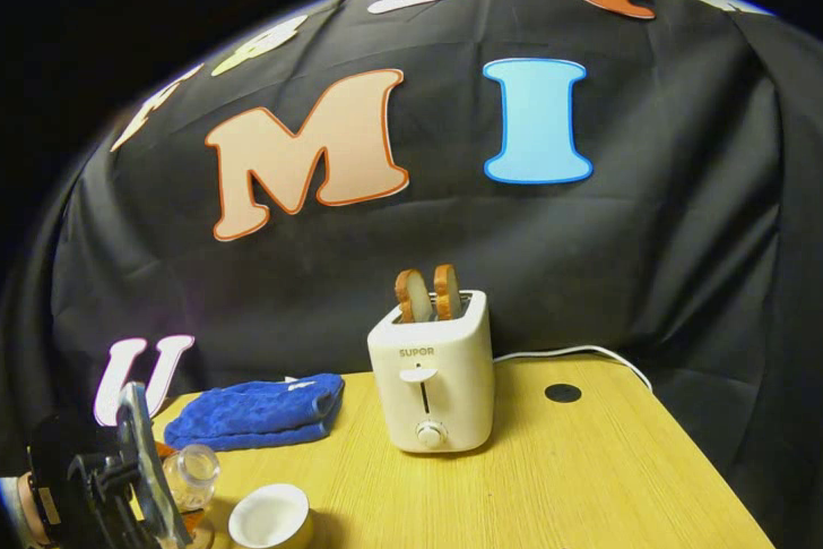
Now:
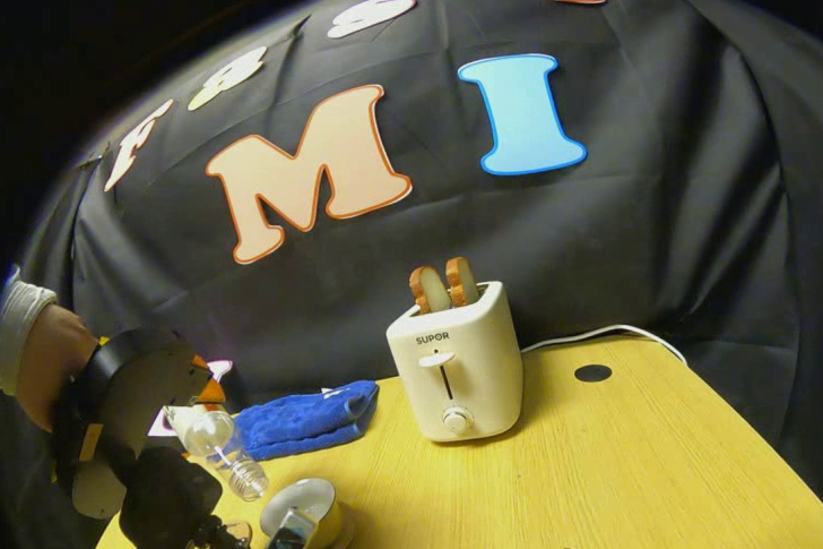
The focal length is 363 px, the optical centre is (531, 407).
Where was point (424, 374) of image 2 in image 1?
[402, 385]
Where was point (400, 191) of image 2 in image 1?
[396, 185]
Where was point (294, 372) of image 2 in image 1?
[258, 357]
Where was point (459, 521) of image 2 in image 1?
[430, 536]
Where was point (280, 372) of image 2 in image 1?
[244, 355]
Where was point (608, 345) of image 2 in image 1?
[579, 364]
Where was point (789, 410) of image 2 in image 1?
[742, 445]
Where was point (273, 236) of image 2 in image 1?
[257, 215]
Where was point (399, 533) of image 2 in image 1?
[370, 544]
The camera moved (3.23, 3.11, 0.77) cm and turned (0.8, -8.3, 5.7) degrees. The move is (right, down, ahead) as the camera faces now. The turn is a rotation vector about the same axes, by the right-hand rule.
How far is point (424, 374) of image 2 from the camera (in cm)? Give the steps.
Same point in image 1: (402, 385)
Lens distortion: small
With the camera's turn undone = (402, 385) rotated by (-0.8, 8.3, -5.7) degrees = (457, 401)
Shift in x = 457 − 424 = 33 px
Pixels from centre = 457 − 531 = -74 px
Depth = (focal length × move right − pixels from centre × move ahead) ÷ shift = (363 × 3.23 − (-74) × 0.77) ÷ 33 = (1172.49 − (-56.98)) ÷ 33 = 1229.47 ÷ 33 = 37.3 cm
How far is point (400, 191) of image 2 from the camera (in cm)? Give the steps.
Same point in image 1: (396, 185)
Lens distortion: too large to triangulate
Estimated depth ≈ 49.1 cm
